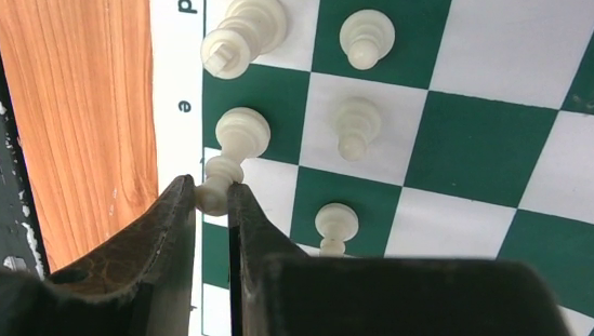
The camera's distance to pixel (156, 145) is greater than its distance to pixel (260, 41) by 2 inches.
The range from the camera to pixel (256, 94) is 6 inches.
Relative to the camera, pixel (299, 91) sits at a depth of 6 inches.
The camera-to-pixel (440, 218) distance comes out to 7 inches.
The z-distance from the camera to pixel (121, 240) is 4 inches.
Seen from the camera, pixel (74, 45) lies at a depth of 6 inches.
